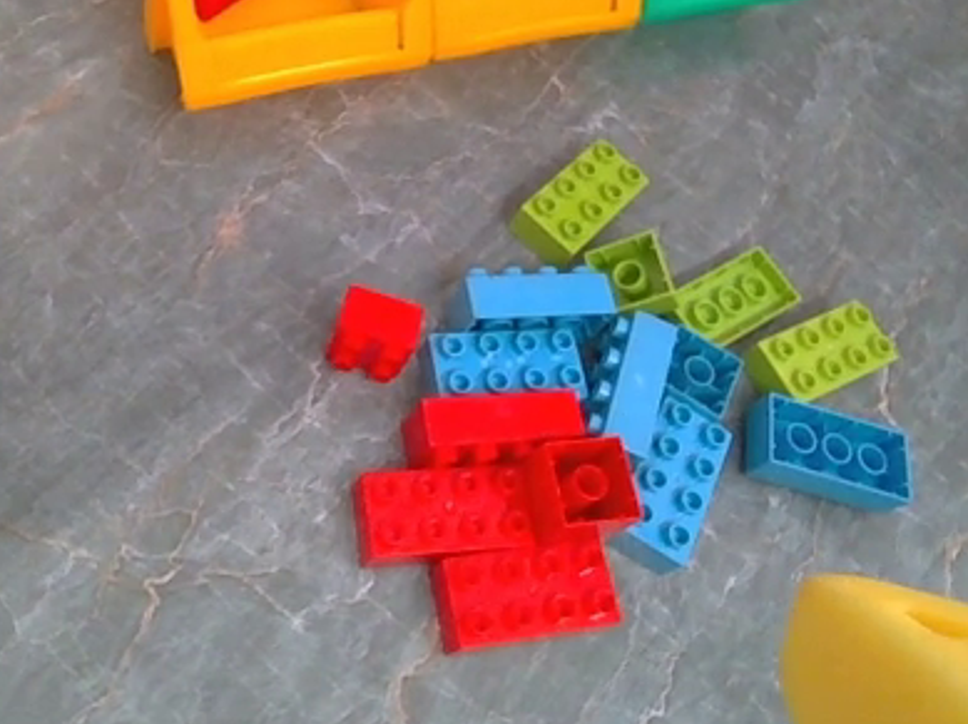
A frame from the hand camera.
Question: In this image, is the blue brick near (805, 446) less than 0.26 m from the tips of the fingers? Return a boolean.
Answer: False

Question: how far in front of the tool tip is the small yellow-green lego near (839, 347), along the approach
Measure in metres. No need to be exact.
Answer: Roughly 0.31 m.

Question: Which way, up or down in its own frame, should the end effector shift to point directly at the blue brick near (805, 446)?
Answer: Down.

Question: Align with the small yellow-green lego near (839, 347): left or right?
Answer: Right.

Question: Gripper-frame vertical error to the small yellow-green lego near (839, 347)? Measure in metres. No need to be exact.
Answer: 0.16 m down.

